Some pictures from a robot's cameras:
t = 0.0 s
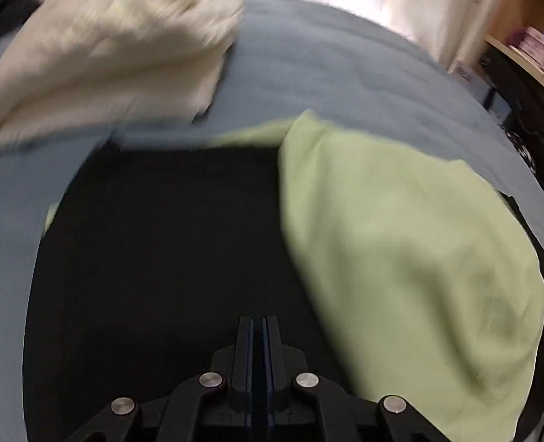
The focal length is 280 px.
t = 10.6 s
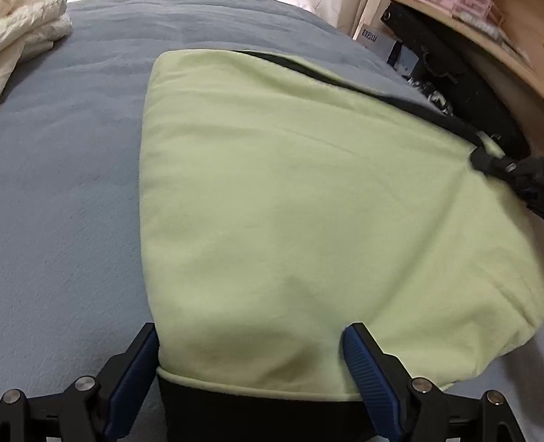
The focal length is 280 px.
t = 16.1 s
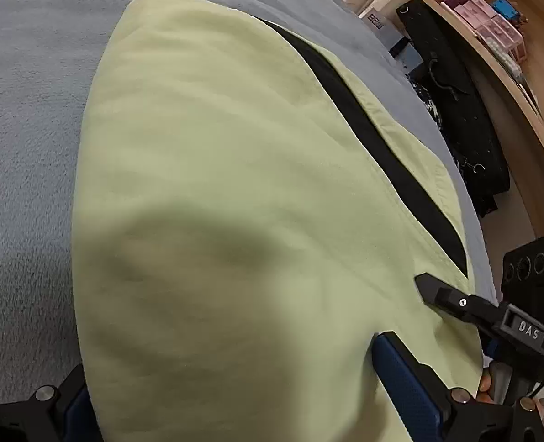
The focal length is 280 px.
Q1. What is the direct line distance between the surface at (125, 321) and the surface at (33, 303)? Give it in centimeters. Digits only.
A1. 4.9

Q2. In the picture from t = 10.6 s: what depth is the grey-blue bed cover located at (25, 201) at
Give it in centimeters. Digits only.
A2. 13.2

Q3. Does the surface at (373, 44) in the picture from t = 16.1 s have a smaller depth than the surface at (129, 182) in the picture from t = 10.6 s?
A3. No

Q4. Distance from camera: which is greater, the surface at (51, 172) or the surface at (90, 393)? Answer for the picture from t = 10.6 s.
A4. surface at (51, 172)

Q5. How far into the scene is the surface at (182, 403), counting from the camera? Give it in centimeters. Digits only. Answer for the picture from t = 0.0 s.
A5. 5.9

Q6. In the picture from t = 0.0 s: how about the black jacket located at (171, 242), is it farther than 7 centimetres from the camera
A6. Yes

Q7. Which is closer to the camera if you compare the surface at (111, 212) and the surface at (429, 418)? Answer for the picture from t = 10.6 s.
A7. surface at (429, 418)

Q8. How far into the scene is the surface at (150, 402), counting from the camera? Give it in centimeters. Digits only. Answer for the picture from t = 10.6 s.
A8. 9.2

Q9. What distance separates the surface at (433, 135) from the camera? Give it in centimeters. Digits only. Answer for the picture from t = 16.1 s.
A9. 41.9

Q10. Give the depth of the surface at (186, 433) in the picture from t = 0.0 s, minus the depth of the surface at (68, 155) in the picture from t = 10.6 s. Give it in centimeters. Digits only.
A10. -11.6

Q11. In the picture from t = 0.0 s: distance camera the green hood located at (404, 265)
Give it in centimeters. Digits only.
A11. 13.1

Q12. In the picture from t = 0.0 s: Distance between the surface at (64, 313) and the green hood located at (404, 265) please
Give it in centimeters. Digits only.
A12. 17.4

